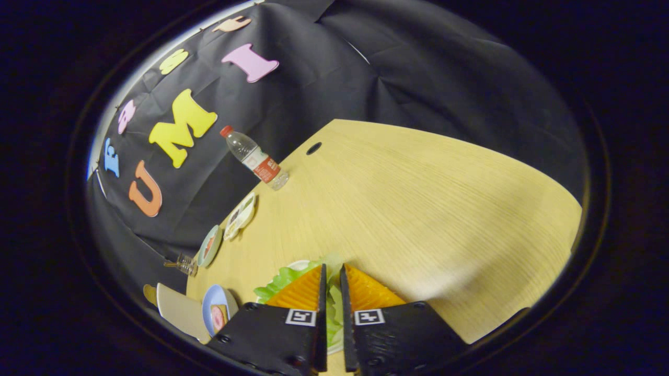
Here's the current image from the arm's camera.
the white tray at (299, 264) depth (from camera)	17.4 cm.
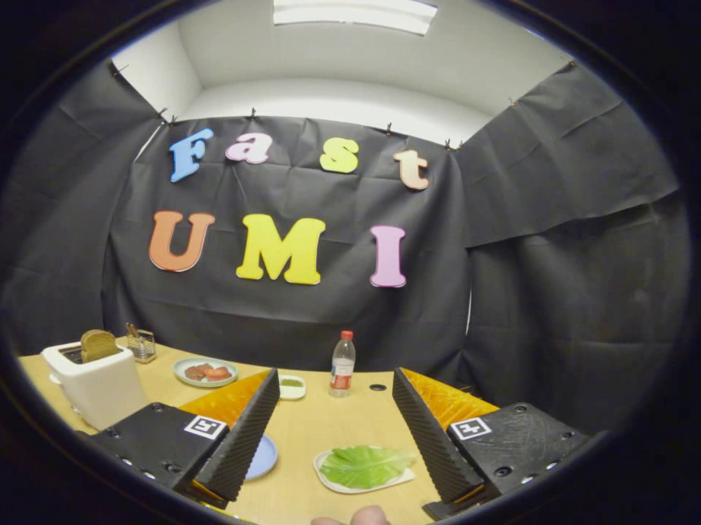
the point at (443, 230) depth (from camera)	108.5 cm.
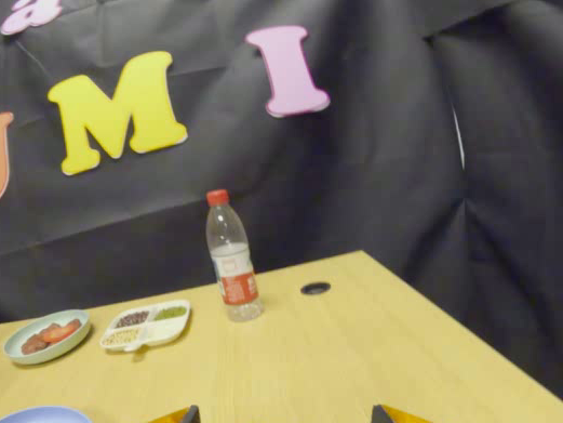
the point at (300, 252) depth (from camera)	92.8 cm.
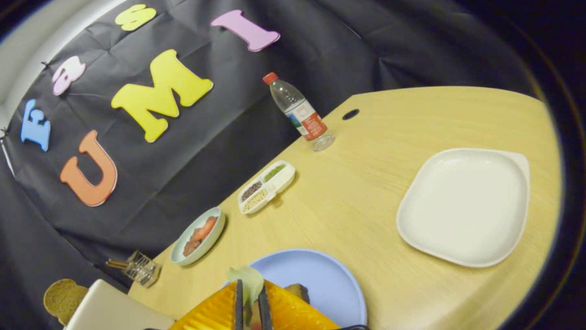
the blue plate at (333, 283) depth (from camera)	16.6 cm.
